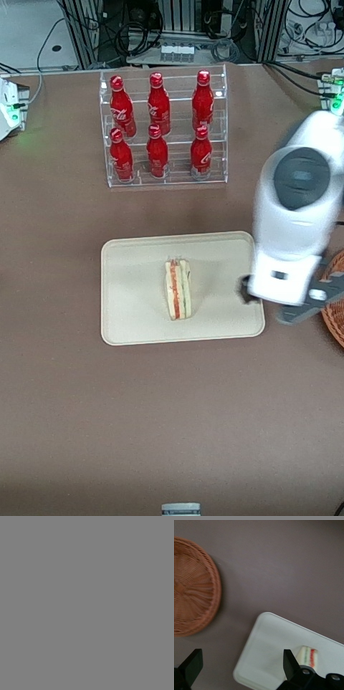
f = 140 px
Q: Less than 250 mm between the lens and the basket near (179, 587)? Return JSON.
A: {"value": false}
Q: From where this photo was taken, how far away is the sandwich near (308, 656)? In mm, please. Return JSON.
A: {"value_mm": 438}
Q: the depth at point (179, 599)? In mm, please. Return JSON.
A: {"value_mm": 442}
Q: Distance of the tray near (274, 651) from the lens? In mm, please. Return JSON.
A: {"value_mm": 450}
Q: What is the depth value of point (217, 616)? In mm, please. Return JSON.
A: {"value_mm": 450}
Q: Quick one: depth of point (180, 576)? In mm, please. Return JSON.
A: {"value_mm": 434}
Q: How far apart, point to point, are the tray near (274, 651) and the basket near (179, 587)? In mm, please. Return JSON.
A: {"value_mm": 376}
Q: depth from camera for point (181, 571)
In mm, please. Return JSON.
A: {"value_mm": 432}
